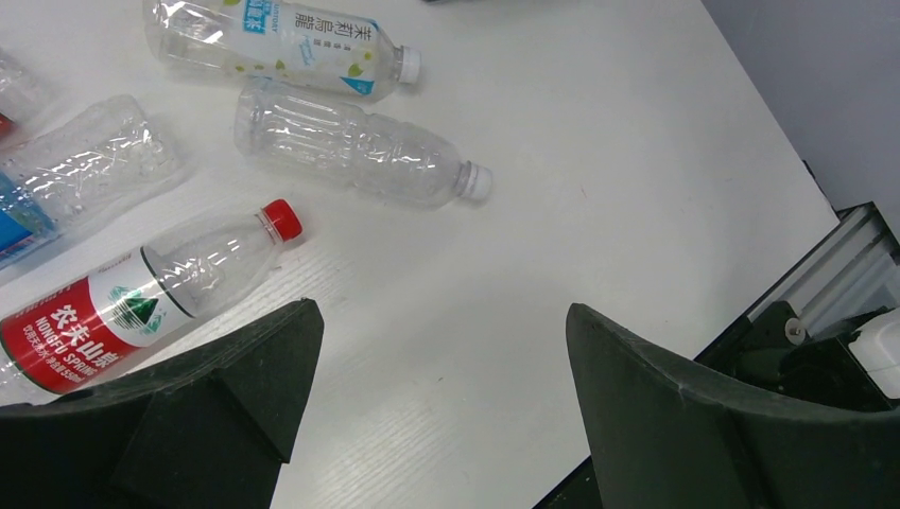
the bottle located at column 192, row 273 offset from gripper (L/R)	18.3 centimetres to the left
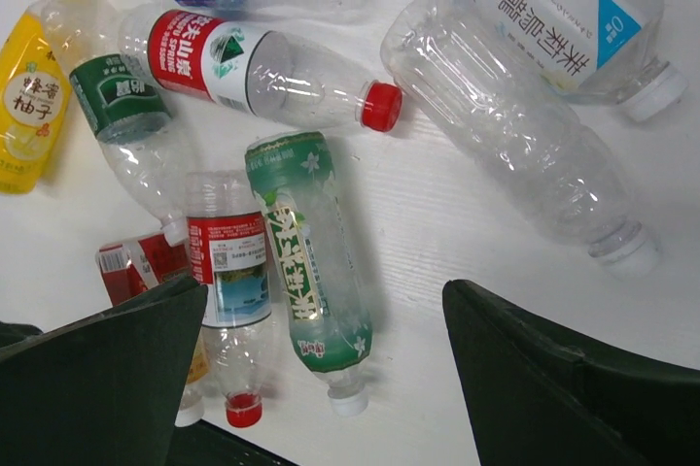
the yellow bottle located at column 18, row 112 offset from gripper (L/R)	29.2 centimetres to the left
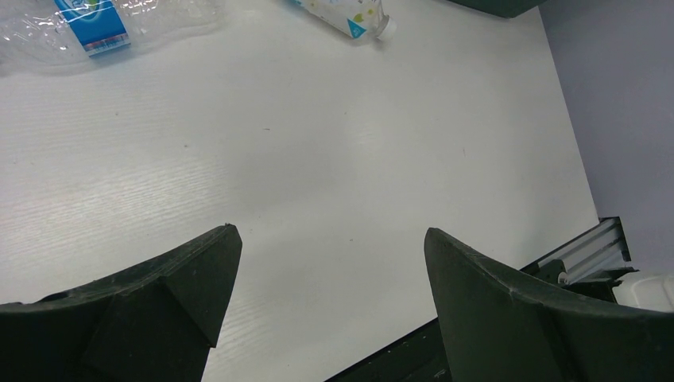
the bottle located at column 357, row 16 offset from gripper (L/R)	2.0 centimetres to the right
